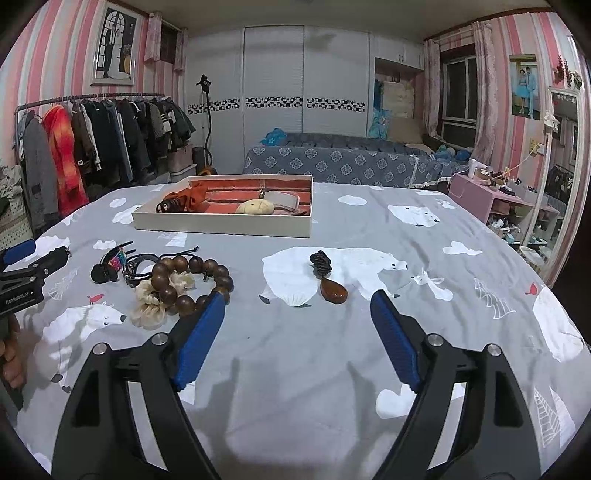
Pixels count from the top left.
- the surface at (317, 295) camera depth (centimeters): 22.8
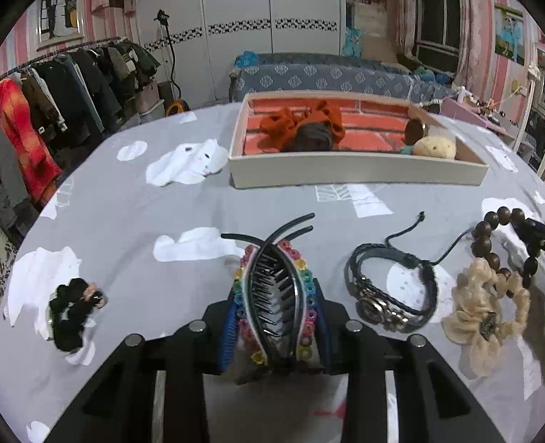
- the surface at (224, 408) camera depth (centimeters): 8.3
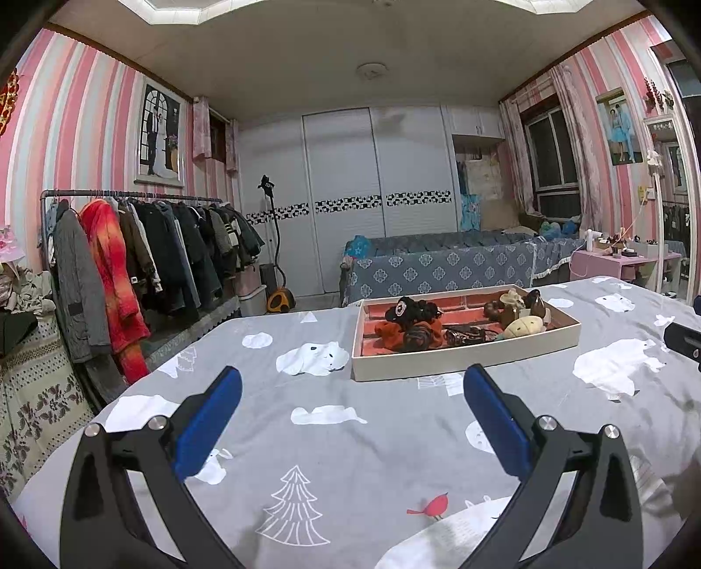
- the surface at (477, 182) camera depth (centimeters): 335.0
